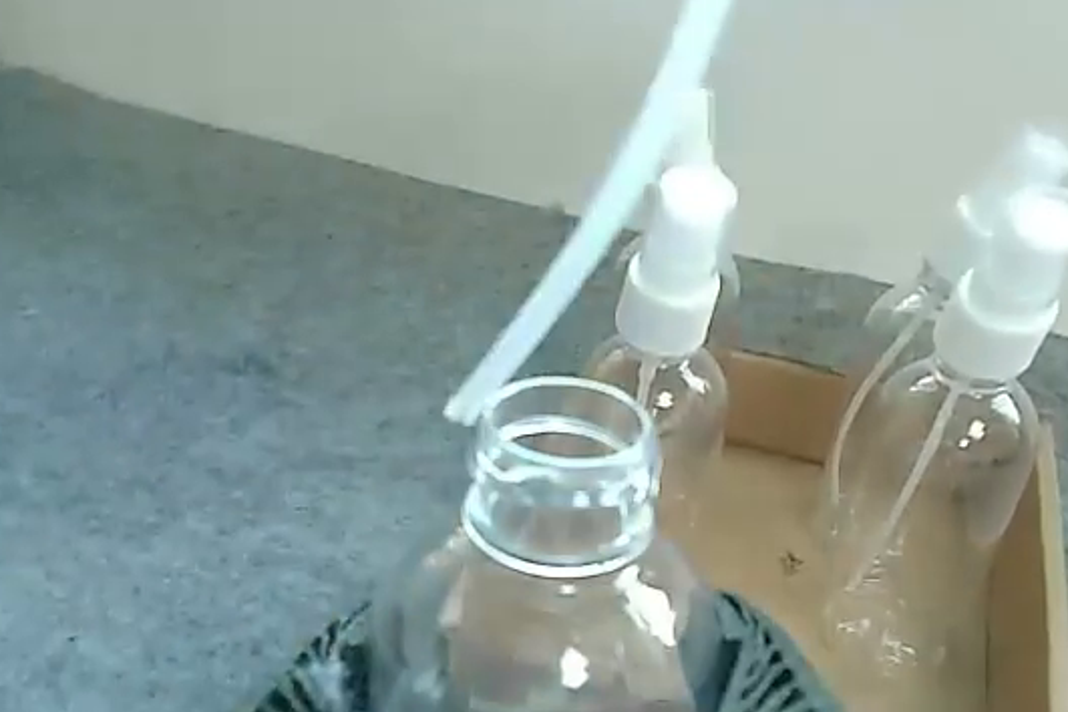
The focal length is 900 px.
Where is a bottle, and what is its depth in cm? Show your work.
Position in the image: (658, 361)
Endpoints: (599, 348), (711, 352)
Size in pixels = √((711 − 599)² + (352 − 348)²) = 112 px
Actual size ≈ 2.9 cm
Distance = focal length × actual size ÷ size in pixels = 900 × 2.9 ÷ 112 = 23.3 cm
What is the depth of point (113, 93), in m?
0.633
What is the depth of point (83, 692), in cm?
25.9
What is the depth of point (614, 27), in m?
0.449
